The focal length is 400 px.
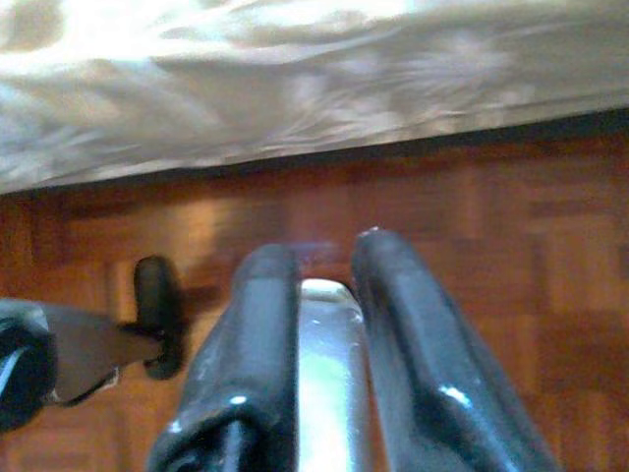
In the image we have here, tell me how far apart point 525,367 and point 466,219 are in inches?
11.01

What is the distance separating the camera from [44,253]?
2.301ft

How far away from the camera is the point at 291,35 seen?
0.953 ft

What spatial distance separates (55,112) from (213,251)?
36.7 cm

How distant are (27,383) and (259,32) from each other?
33.7cm

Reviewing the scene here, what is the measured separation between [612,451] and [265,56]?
0.844m

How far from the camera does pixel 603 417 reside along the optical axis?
26.50 inches

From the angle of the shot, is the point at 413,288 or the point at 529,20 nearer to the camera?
the point at 413,288

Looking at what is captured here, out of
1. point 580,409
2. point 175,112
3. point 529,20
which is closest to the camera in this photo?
point 529,20

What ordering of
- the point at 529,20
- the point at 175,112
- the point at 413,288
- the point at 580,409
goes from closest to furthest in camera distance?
the point at 413,288, the point at 529,20, the point at 175,112, the point at 580,409

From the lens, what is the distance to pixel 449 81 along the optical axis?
367mm

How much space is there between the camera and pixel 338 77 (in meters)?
0.344

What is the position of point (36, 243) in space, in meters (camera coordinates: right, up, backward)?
(-0.483, -0.015, -0.700)

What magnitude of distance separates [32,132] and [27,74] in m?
0.103

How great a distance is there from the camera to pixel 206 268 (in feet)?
2.261

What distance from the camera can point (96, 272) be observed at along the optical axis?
2.300 ft

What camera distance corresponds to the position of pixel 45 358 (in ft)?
1.149

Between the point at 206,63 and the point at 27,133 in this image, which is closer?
the point at 206,63

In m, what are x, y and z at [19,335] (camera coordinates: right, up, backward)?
(-0.240, -0.084, -0.328)

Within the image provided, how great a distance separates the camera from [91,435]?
0.716m

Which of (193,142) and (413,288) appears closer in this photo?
(413,288)

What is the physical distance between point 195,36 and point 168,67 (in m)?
0.036

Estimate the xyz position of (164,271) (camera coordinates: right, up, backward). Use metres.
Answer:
(-0.247, -0.064, -0.674)
